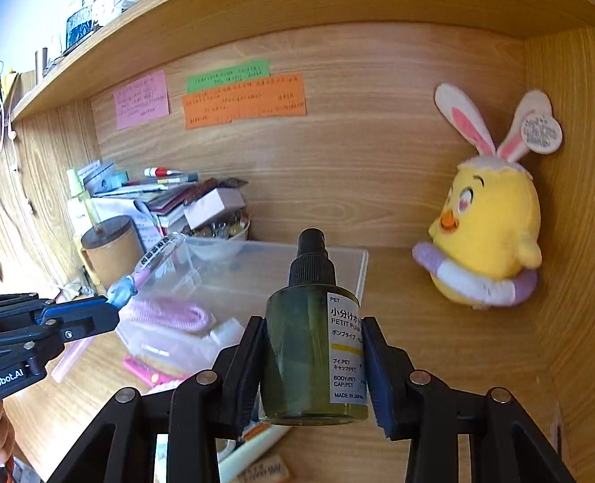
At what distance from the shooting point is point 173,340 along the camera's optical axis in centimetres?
21.7

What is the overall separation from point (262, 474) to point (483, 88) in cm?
48.7

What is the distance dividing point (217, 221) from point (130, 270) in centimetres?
15.6

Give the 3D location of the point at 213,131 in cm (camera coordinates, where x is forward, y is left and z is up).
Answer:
(41.2, 13.7, 18.0)

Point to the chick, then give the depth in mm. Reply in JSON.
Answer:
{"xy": [486, 237], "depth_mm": 229}

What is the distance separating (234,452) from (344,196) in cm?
35.9

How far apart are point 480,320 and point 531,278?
0.272 feet

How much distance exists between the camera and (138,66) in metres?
0.356

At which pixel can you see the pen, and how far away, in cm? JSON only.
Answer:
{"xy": [149, 264], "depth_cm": 17.1}

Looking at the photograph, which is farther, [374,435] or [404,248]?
[404,248]

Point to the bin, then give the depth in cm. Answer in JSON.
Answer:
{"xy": [352, 264], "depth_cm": 30.6}

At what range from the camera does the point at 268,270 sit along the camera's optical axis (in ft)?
1.172

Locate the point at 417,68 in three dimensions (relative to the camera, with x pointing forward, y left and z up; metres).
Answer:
(0.289, -0.154, 0.232)

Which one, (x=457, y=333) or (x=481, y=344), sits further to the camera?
(x=457, y=333)

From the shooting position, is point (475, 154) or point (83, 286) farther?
point (83, 286)

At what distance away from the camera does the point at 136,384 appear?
0.242m

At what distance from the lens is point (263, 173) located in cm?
42.8

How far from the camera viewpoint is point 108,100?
41.6 cm

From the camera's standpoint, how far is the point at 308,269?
0.122 metres

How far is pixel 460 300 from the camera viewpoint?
0.276m
